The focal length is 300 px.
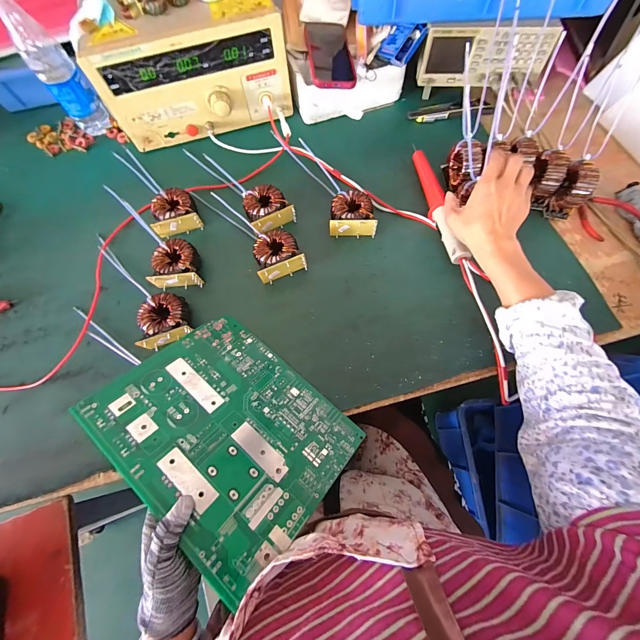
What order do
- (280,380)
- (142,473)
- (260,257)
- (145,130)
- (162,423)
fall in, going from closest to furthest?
(142,473), (162,423), (280,380), (260,257), (145,130)

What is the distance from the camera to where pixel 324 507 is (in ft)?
1.386

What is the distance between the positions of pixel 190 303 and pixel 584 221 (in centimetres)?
66.5

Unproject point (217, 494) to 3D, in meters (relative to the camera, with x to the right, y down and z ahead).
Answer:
(-0.112, 0.190, 0.326)

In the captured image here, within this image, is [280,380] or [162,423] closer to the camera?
[162,423]

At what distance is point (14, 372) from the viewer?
0.463m

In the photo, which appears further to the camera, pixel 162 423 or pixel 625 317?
pixel 625 317

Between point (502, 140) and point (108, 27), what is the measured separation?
64.2 centimetres

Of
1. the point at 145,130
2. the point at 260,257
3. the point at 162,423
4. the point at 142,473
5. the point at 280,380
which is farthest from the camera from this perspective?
the point at 145,130

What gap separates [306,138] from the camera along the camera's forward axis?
0.593 metres

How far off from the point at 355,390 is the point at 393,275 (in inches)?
7.66

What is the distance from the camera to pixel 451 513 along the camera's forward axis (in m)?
0.472

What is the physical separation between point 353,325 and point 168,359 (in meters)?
0.269

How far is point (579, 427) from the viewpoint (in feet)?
0.911

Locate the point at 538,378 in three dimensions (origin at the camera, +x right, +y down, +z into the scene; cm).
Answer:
(24.6, 6.6, 33.5)

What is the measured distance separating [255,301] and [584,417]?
0.427 meters

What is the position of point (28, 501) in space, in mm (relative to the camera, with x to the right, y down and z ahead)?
(-381, 237, 391)

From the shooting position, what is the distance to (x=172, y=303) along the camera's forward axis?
0.448 m

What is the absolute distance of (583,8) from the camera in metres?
0.450

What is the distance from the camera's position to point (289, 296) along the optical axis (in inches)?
19.08

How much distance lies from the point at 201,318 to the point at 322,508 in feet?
1.093

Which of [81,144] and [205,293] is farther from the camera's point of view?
[81,144]

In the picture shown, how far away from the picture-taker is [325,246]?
51.0cm
